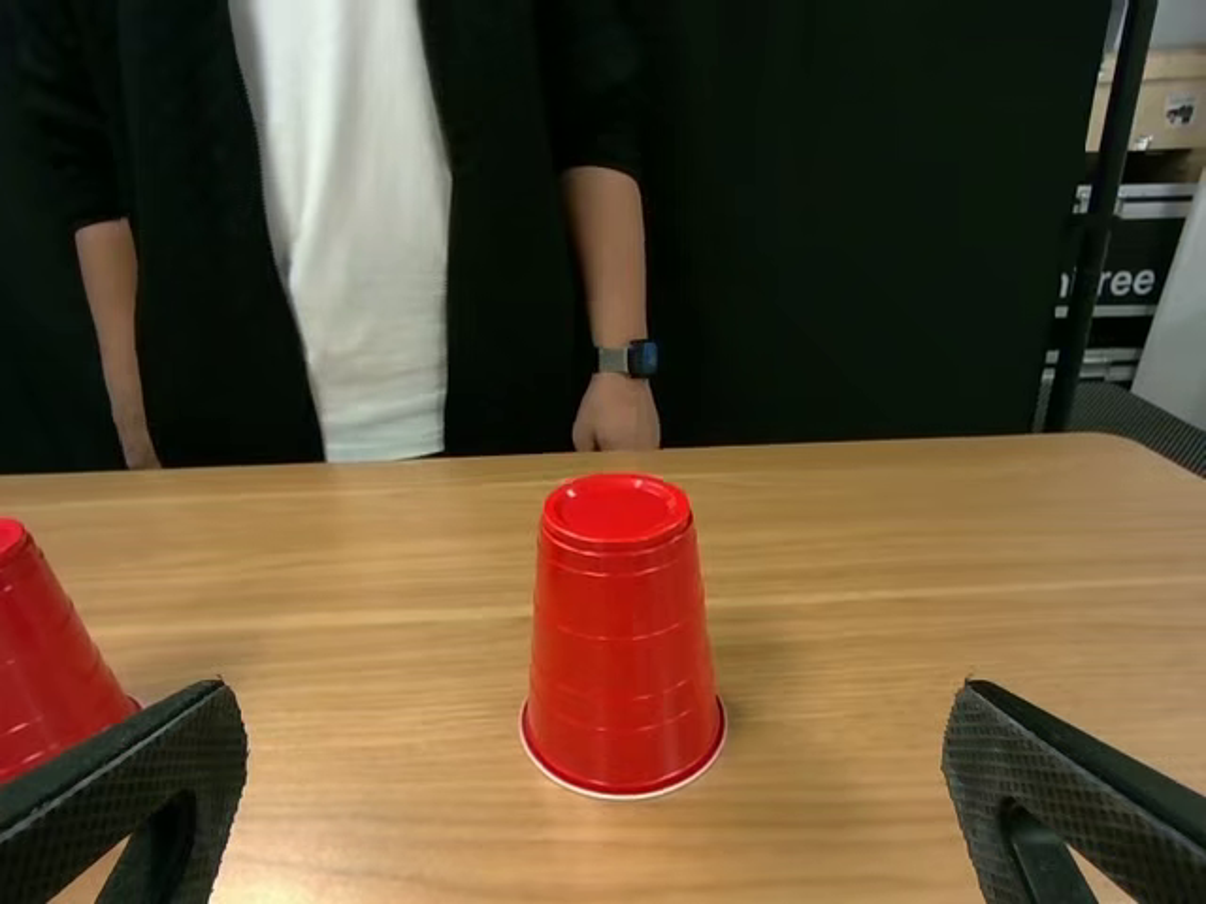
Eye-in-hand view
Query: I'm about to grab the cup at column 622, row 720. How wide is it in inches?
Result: 2.9 in
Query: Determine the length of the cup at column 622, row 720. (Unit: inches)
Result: 5.4 in
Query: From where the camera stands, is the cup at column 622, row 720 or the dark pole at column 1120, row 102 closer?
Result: the cup
